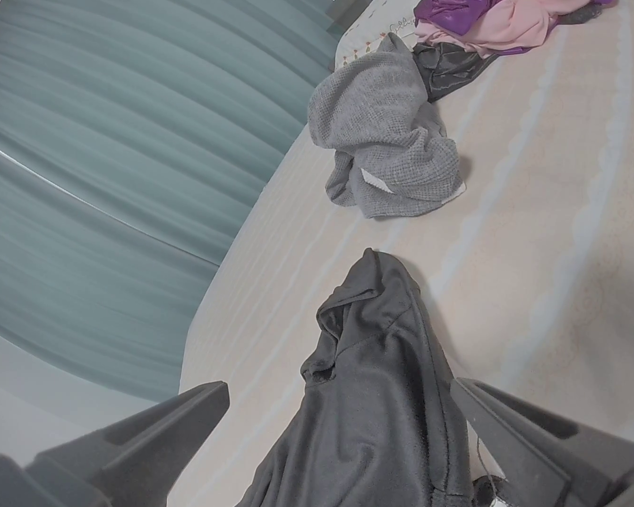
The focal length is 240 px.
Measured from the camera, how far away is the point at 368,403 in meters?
0.15

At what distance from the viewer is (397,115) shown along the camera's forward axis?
0.648ft

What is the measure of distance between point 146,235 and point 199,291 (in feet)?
1.59

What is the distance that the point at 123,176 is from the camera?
1120mm

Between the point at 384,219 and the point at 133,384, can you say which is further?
the point at 133,384

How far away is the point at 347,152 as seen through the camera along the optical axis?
27.5cm

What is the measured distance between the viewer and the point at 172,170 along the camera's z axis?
1195 mm

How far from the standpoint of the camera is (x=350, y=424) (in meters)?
0.16

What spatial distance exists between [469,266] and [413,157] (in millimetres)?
94

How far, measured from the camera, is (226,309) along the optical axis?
0.67 metres

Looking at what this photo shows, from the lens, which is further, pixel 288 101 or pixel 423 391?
pixel 288 101

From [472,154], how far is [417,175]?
2.82 inches

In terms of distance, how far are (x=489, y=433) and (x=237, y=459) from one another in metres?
0.38

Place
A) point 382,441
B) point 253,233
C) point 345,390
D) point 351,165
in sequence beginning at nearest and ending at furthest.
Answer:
point 382,441, point 345,390, point 351,165, point 253,233

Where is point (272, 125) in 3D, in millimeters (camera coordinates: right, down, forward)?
(-248, -692, 1245)

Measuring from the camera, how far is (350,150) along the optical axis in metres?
0.26

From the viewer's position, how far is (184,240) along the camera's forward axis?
53.75 inches

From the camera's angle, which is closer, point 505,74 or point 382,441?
point 382,441

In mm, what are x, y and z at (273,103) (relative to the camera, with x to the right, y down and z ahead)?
(-240, -804, 1199)

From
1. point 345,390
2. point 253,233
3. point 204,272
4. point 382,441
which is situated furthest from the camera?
point 204,272

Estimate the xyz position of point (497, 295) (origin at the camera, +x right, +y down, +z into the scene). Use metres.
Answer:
(0.113, 0.025, 0.129)

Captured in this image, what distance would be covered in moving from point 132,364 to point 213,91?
2043 millimetres

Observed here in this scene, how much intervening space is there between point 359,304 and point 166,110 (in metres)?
1.42
